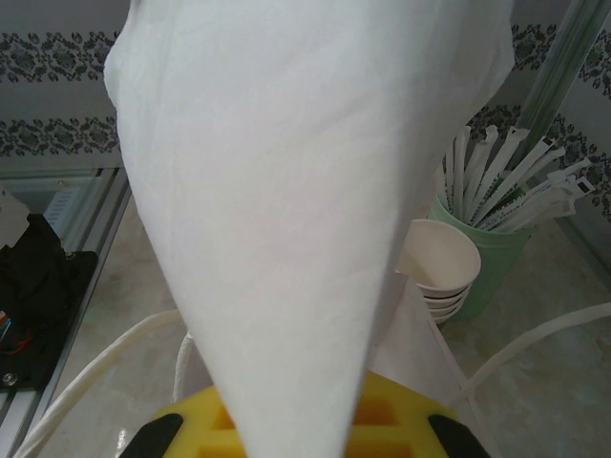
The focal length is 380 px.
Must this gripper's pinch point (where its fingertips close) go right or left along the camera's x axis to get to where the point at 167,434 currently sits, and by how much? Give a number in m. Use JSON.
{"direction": "left", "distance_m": 0.022}

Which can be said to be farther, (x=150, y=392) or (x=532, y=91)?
(x=532, y=91)

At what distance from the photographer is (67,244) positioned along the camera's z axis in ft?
1.851

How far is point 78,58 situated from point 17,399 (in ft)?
1.536

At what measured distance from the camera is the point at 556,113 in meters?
0.647

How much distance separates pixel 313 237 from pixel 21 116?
0.754 meters

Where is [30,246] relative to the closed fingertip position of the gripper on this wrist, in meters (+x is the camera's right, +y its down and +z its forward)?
(-0.290, -0.021, 0.297)

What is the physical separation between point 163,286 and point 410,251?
1.083 ft

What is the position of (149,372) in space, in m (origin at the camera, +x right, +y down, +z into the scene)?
(-0.179, 0.160, 0.428)

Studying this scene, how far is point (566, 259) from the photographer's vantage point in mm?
551

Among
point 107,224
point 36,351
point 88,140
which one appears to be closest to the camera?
point 36,351

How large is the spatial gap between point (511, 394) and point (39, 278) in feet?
1.751

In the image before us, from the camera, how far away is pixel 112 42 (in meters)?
0.545

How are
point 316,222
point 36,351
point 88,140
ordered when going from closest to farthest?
point 316,222 → point 36,351 → point 88,140

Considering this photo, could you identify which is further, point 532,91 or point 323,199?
point 532,91

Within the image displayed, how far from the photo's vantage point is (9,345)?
435mm

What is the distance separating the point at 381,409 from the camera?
0.070m

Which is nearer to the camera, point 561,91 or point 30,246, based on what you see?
point 30,246

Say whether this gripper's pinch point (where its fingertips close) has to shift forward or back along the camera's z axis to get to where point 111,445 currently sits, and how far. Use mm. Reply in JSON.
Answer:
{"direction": "forward", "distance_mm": 281}

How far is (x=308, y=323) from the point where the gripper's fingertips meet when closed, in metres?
0.047

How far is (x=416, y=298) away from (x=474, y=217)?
0.925 ft

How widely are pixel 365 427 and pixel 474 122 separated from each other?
0.735 m

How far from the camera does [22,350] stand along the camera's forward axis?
1.424 ft

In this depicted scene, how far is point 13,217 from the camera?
1.206ft

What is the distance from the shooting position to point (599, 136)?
56.3 centimetres

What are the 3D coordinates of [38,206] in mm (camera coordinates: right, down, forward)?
(-449, -45, 625)

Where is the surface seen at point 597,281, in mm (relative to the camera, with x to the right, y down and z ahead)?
(409, 67, 521)
